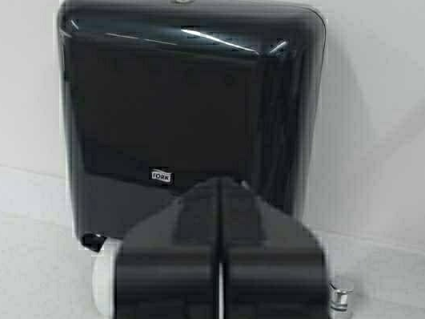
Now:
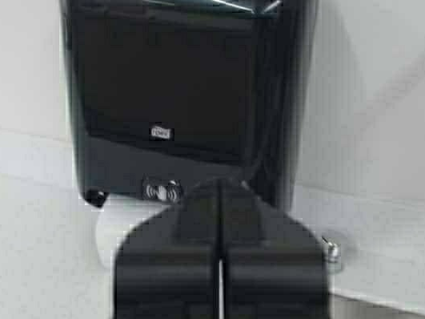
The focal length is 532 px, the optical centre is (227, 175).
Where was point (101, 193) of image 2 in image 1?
[99, 236]
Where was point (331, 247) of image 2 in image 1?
[339, 294]
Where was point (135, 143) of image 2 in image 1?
[135, 185]
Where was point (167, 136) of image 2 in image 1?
[168, 180]
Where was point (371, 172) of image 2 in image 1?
[380, 214]
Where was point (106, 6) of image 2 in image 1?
[106, 45]
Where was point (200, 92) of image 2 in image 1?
[202, 132]
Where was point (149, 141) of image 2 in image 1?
[150, 182]
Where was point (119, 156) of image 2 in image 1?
[118, 198]
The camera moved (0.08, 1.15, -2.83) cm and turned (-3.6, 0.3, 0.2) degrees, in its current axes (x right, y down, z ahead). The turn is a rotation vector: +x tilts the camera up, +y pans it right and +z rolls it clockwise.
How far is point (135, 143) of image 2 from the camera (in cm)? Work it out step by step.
In image 1: (135, 185)
Lens distortion: small
Without the rotation = (135, 185) rotated by (3.6, -0.3, -0.2) degrees = (132, 152)
Shift in y = 152 - 143 = 9 px, too small to triangulate
Estimated depth ~ 67.0 cm
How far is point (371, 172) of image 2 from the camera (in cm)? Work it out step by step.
In image 1: (380, 214)
Lens distortion: small
Without the rotation = (380, 214) rotated by (3.6, -0.3, -0.2) degrees = (377, 180)
Shift in y = 180 - 172 = 8 px, too small to triangulate
Estimated depth ~ 78.1 cm
